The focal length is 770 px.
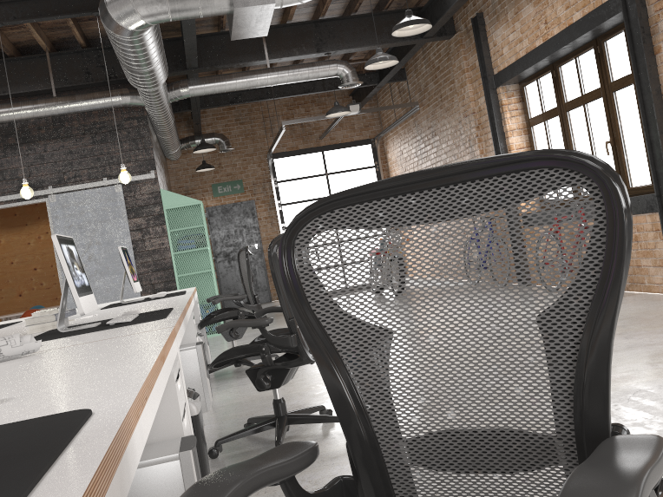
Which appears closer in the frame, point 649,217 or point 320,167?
point 649,217

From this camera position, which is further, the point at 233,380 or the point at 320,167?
the point at 320,167

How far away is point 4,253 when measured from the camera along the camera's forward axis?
1483 centimetres

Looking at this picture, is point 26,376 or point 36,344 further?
point 36,344

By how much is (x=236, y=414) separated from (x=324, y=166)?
1121cm

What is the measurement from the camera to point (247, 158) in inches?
614

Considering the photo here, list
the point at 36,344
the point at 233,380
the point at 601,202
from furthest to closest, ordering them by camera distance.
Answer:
1. the point at 233,380
2. the point at 36,344
3. the point at 601,202

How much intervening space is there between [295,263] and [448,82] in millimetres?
10629

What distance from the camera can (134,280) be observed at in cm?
662

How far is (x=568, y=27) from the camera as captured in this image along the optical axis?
7.73 metres

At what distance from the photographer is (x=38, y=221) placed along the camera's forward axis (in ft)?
49.0

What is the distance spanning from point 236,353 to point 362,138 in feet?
41.0

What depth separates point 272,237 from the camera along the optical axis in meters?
15.6

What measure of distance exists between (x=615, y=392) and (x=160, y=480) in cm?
250

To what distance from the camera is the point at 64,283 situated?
3.89 m

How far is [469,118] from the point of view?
10743mm

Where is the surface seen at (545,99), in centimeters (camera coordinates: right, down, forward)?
(255, -178, 912)

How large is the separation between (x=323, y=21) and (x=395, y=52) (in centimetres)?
210

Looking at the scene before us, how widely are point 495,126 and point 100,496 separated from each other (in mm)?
9456

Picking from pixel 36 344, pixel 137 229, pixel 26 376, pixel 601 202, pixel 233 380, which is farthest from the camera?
pixel 137 229

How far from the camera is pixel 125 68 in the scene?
784 cm

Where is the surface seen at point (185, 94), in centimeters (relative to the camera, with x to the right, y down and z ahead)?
(-189, -198, 989)

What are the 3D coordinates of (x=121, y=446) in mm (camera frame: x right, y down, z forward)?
(-317, 299, 1171)
